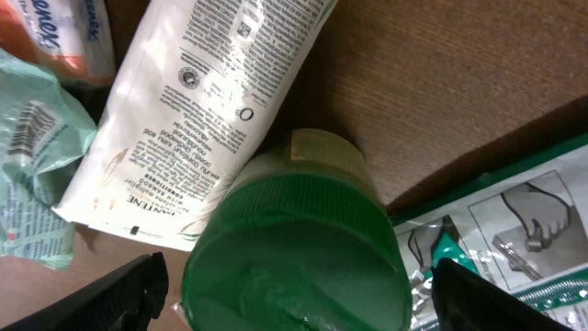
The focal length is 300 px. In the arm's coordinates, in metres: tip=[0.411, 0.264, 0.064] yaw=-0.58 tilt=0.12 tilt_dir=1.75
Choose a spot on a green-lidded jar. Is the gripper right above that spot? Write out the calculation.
Green-lidded jar: pixel (295, 267)
Going straight down, the gripper lands at: (290, 274)
Gap right in the picture ≈ 0.003 m
Gap up in the picture ≈ 0.014 m
Picture right, in the arm's axes = (cos(yaw), sin(yaw)) = (cos(-0.58), sin(-0.58)) = (0.836, -0.548)
Picture up, in the arm's axes = (-sin(yaw), cos(yaw)) = (0.548, 0.836)
Move = gap right * picture right + gap up * picture up = 0.003 * (0.836, -0.548) + 0.014 * (0.548, 0.836) = (0.010, 0.010) m
Target = tip + move = (0.411, 0.264) + (0.010, 0.010) = (0.421, 0.274) m
Length of the move = sqrt(0.010^2 + 0.010^2) = 0.014 m
Lined up (within 0.02 m)? 0.014 < 0.02, so yes
